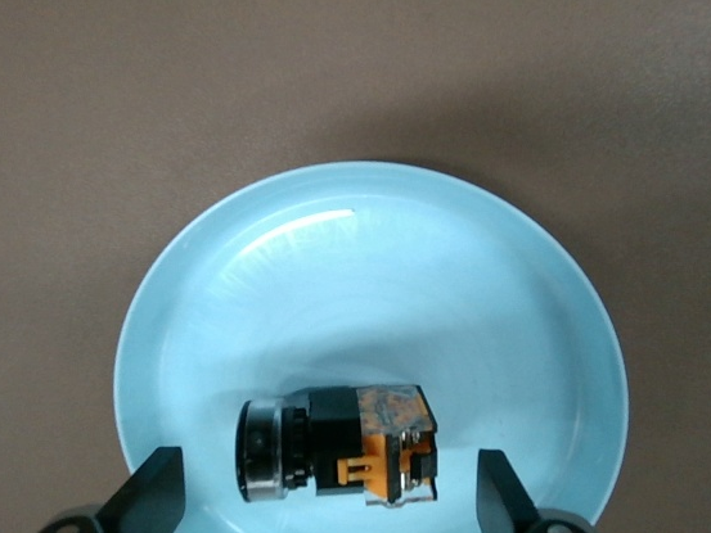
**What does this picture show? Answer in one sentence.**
A black and orange switch-like component lies on a light blue plate on a brown surface, with two dark gripper fingers at the bottom edge.

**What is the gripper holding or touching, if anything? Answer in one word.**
Nothing

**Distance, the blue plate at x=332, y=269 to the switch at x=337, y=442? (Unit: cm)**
Just about 6.1 centimeters.

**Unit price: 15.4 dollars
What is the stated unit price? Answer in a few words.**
15.4 dollars

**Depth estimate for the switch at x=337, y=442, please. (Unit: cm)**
Somewhere near 16.2 centimeters.

